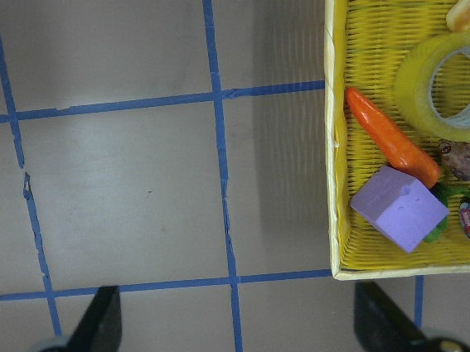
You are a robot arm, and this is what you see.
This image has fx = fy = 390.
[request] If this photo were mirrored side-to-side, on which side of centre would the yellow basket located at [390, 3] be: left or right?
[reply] Left
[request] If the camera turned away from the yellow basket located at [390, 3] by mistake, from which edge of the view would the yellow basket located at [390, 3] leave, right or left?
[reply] Right
